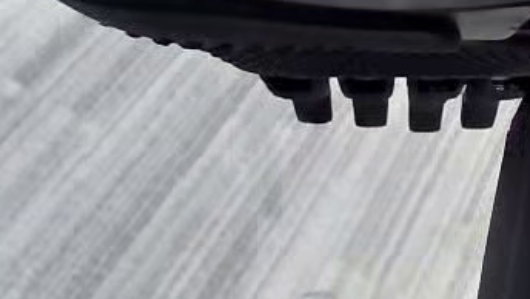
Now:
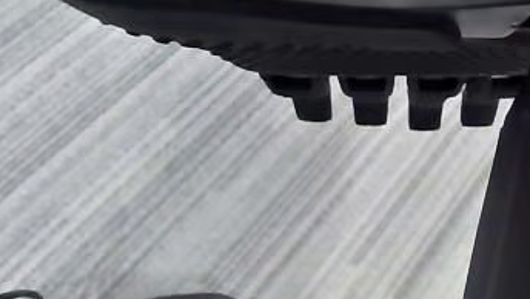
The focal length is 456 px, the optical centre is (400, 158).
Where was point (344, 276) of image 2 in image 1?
[455, 235]
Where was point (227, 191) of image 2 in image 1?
[343, 175]
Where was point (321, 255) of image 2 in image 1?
[432, 219]
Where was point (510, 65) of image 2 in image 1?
on the gripper
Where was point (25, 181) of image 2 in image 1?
[170, 191]
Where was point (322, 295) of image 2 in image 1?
[441, 253]
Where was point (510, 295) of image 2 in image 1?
on the gripper
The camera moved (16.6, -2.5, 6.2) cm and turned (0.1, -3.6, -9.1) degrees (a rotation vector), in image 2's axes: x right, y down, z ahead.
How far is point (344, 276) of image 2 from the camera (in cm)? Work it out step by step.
Same point in image 1: (455, 235)
Lens distortion: small
Corrected for the turn = (455, 235) rotated by (-0.1, 3.6, 9.1) degrees = (471, 247)
Shift in x = 471 − 344 = 127 px
Pixels from centre = 471 − 400 = 71 px
Depth = (focal length × move right − pixels from centre × move ahead) / shift = (456 × 16.6 − 71 × 6.2) / 127 = (7569.6 − 440.2) / 127 = 7129.4 / 127 = 56.1 cm
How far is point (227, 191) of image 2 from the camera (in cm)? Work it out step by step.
Same point in image 1: (343, 175)
Lens distortion: small
Corrected for the turn = (343, 175) rotated by (-0.1, 3.6, 9.1) degrees = (370, 169)
Shift in x = 370 − 227 = 143 px
Pixels from centre = 370 − 400 = -30 px
Depth = (focal length × move right − pixels from centre × move ahead) / shift = (456 × 16.6 − (-30) × 6.2) / 143 = (7569.6 − (-186)) / 143 = 7755.6 / 143 = 54.2 cm
